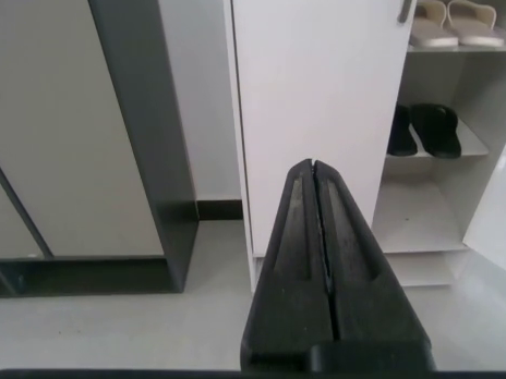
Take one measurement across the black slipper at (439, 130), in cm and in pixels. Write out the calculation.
True size ≈ 7.7 cm
Edges: (417, 133), (456, 129)
Size in the image = sqrt((456 - 417)^2 + (133 - 129)^2) = 39 px
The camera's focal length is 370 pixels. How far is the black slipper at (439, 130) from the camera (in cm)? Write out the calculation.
Distance = focal length * true size / size in the image = 370 * 7.7 / 39 = 73.1 cm
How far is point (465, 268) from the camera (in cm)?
91.1
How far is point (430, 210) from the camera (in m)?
0.883
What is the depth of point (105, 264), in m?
0.888
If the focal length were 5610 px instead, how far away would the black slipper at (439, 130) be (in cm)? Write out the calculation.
Distance = focal length * true size / size in the image = 5610 * 7.7 / 39 = 1107.6 cm
